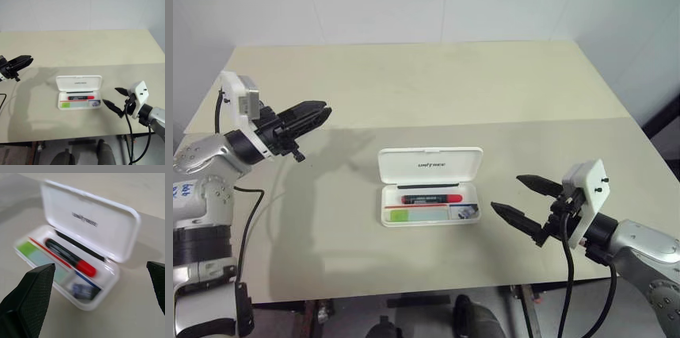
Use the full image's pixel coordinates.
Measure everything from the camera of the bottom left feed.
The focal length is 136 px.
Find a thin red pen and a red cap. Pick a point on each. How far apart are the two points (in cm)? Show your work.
Thin red pen: pixel (50, 252), depth ≈ 25.0 cm
Red cap: pixel (84, 267), depth ≈ 22.4 cm
Gap in the image plane ≈ 7.0 cm
Depth gap = 25.0 − 22.4 = 2.6 cm
Total distance = √(gap in the image plane² + depth gap²) = √(7.0² + 2.6²) = 7.5 cm
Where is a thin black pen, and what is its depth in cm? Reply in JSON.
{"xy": [78, 245], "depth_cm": 26.5}
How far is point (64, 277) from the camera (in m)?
0.225
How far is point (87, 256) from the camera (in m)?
0.253
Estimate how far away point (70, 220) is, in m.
0.260
